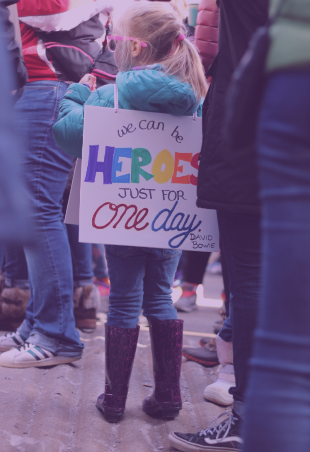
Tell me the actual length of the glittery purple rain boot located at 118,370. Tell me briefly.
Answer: Somewhere around 0.23 meters.
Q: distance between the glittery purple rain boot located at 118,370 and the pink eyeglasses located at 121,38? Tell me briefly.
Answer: That's roughly 0.84 meters.
